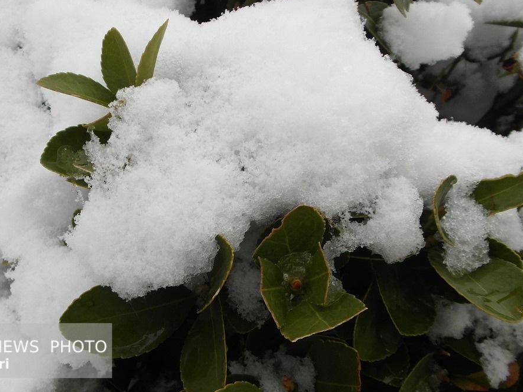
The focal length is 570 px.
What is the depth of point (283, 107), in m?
0.245
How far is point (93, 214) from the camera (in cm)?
24.1
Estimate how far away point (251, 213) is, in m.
0.243
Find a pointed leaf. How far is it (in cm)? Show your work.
Position in the image: (132, 316)
Endpoints: (60, 317), (187, 314)
Span in pixels = sqrt((187 - 60)^2 + (317 - 314)^2) = 127 px
Physical span: about 5.5 cm
Distance = focal length * physical span / span in pixels = 570 * 5.5 / 127 = 24.7 cm
